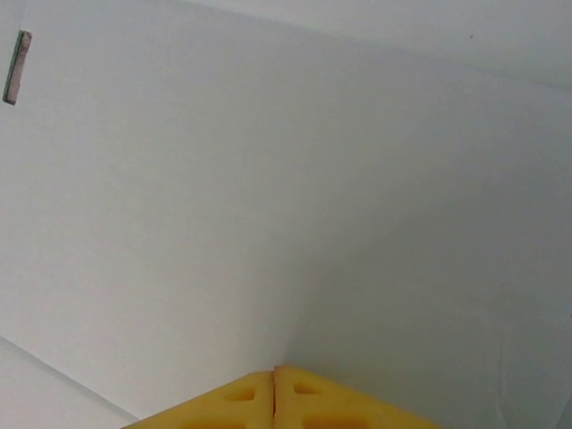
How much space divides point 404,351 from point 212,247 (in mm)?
48

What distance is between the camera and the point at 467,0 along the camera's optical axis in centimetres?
8.6

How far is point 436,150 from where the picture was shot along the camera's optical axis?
0.087 meters

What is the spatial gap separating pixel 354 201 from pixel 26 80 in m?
0.096

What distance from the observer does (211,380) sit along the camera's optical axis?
0.333 feet

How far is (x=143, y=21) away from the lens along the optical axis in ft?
0.350

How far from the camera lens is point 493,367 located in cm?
8.4

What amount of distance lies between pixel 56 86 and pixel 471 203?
10.6 centimetres

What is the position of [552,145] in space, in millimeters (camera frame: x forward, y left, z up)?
(82, -49, 13)

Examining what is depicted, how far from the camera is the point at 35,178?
0.382 ft

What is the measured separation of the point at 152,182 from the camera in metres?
0.106

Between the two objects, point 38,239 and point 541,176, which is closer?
point 541,176

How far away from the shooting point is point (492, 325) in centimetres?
8.5

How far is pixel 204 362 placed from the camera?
102 millimetres

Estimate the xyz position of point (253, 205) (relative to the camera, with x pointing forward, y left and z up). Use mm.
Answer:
(98, 7, 2)

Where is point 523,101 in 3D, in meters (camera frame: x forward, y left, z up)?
(0.083, -0.044, 0.021)

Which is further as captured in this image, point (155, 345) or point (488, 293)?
point (155, 345)

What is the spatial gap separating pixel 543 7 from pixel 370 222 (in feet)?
0.166

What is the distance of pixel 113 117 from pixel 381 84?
0.066m

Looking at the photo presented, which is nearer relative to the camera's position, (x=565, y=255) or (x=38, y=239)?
(x=565, y=255)
